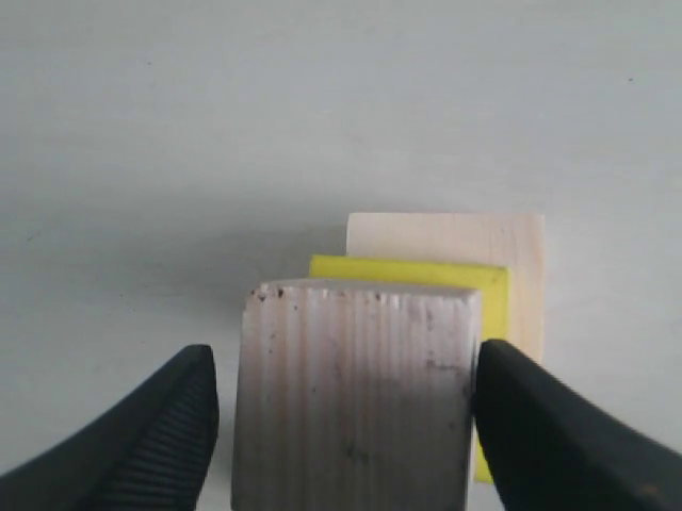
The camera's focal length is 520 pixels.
Relative to the camera, the large pale wood cube located at column 354, row 419 sits at a depth of 102 mm.
